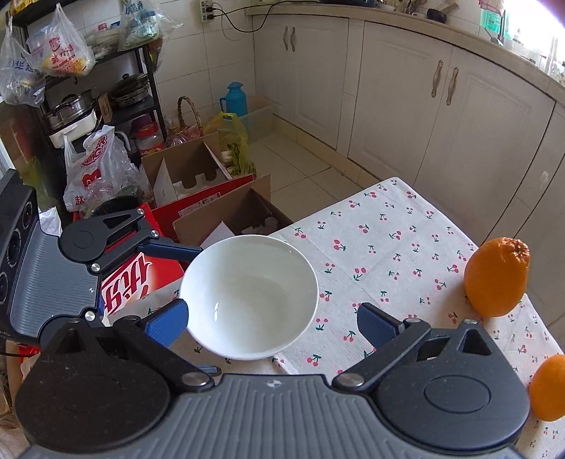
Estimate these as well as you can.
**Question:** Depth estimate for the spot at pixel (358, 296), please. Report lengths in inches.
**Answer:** 10.0 in.

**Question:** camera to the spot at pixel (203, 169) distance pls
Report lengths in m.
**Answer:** 0.975 m.

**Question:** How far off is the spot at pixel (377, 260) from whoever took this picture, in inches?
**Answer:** 11.1 in.

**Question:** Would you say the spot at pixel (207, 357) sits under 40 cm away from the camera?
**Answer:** Yes.

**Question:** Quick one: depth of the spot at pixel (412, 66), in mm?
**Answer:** 675 mm.

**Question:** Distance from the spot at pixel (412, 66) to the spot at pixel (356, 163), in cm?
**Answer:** 58.2 cm.

